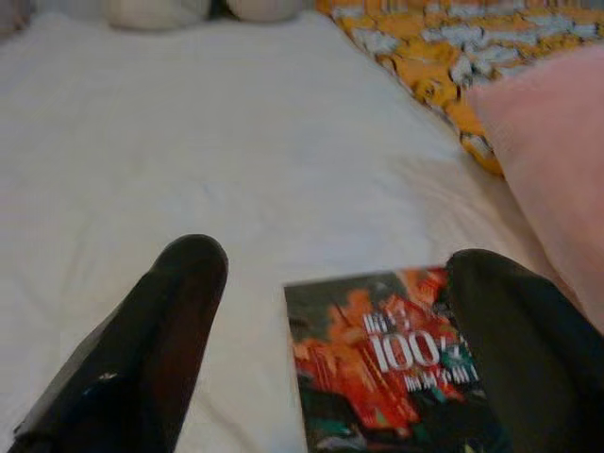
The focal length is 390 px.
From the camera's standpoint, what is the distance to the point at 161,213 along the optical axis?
38.7 cm

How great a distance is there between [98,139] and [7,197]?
0.454 ft

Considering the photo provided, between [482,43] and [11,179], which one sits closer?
[11,179]

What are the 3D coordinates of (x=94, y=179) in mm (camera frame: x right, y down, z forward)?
(-240, -53, 430)

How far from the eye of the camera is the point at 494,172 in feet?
1.439

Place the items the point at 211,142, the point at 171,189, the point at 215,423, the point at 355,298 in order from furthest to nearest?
the point at 211,142 > the point at 171,189 > the point at 355,298 > the point at 215,423

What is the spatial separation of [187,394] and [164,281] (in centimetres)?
2.5

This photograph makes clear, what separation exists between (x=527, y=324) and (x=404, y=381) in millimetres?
194

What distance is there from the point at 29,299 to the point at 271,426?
0.218 metres

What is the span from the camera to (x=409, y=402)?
0.234 meters

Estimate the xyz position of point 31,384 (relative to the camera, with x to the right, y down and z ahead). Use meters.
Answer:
(-0.182, 0.104, 0.251)

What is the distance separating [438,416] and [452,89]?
50.7 centimetres

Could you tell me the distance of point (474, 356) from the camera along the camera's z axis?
0.299ft

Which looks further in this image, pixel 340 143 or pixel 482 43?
pixel 482 43

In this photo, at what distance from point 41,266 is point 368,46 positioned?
2.305 ft

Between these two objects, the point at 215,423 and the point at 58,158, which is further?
the point at 58,158

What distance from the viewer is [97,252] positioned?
1.124 feet

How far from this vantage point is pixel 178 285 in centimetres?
7.4

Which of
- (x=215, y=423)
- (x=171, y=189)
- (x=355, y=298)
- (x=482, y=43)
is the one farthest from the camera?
(x=482, y=43)

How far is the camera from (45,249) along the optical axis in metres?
0.344

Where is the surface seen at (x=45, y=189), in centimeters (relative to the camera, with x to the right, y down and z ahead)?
(-28.6, -4.1, 41.5)

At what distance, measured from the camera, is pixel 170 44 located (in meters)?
0.808

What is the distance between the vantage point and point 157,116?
0.553 meters
